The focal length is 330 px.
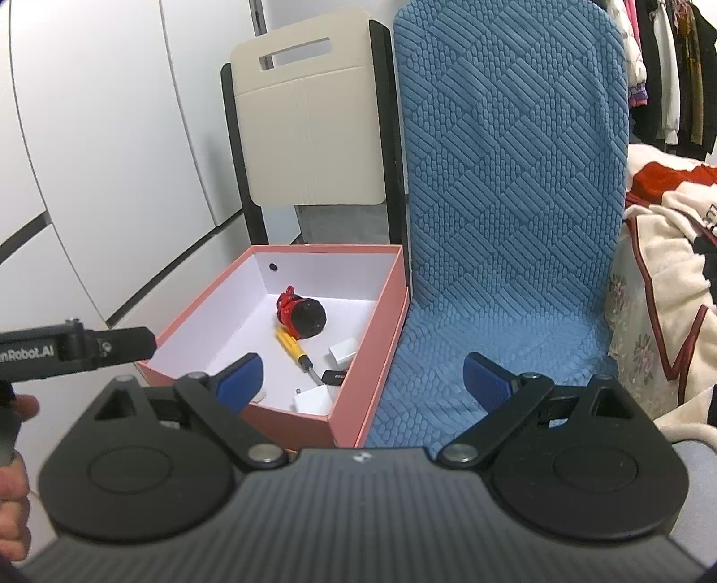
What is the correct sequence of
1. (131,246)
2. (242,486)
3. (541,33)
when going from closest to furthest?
1. (242,486)
2. (541,33)
3. (131,246)

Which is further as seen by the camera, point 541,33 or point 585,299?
point 585,299

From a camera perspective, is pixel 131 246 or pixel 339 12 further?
pixel 131 246

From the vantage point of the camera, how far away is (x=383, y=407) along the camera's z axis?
0.448 meters

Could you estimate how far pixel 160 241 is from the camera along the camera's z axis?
0.603 metres

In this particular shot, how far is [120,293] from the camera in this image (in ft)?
1.691

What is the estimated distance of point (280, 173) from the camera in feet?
1.984

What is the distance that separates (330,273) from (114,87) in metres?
0.574

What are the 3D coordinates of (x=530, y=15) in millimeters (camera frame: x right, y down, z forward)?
(220, -346, 292)

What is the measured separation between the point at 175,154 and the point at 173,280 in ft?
0.905

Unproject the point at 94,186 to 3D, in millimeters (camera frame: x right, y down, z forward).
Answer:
(-481, -163, 436)

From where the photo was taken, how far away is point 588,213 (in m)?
0.428

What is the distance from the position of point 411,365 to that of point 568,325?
0.282 metres

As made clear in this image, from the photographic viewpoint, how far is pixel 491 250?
516mm

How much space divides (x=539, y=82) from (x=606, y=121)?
0.389 ft

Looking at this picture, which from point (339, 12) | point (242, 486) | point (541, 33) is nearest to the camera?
point (242, 486)

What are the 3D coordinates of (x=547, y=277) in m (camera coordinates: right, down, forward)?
(0.311, -0.001, 0.503)

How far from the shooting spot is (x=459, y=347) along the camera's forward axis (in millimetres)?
511

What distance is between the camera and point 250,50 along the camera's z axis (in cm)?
48.3

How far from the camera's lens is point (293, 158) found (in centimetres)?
57.5

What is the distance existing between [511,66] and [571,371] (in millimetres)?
455

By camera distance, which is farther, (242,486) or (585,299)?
(585,299)

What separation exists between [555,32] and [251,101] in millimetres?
524
